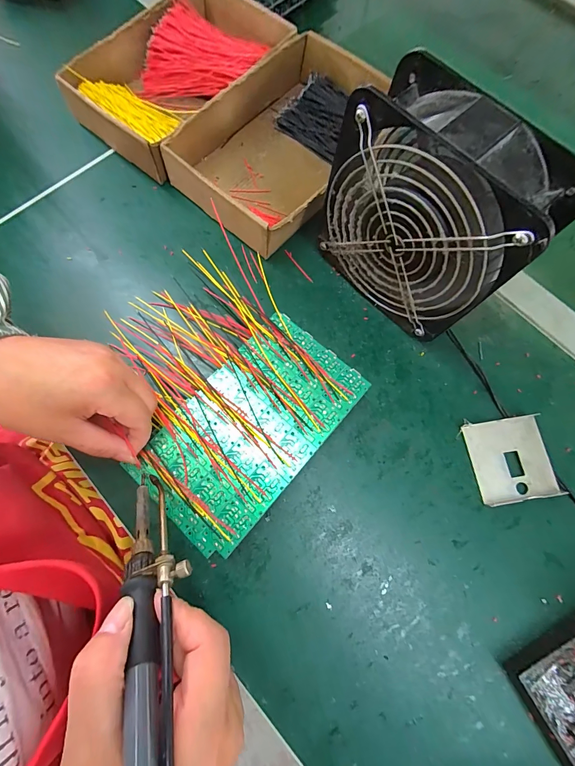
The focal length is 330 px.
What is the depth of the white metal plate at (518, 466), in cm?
28.7
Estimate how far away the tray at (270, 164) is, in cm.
35.4
